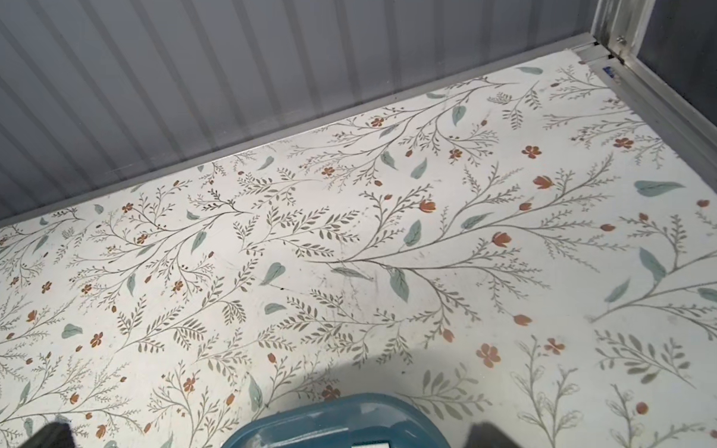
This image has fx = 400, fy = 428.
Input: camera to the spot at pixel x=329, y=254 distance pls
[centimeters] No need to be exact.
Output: about 42 cm
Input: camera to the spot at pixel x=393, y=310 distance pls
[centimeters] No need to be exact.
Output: about 38 cm
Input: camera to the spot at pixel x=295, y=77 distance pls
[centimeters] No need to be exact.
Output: about 54 cm
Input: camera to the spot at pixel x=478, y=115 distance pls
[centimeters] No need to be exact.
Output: about 50 cm
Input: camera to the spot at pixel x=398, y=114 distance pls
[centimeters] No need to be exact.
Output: about 53 cm
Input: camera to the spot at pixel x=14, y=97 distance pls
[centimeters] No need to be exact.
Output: about 46 cm
